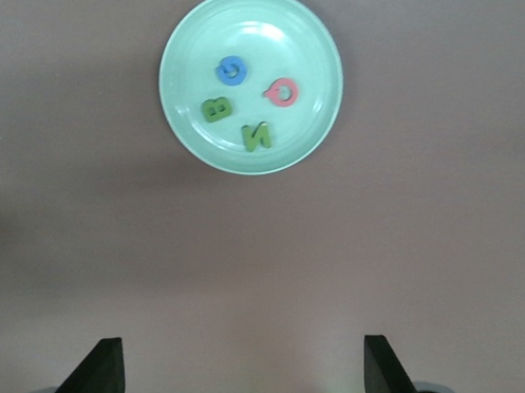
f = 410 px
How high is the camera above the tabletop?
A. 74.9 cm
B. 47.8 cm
B
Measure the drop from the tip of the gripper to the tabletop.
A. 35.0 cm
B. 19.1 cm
A
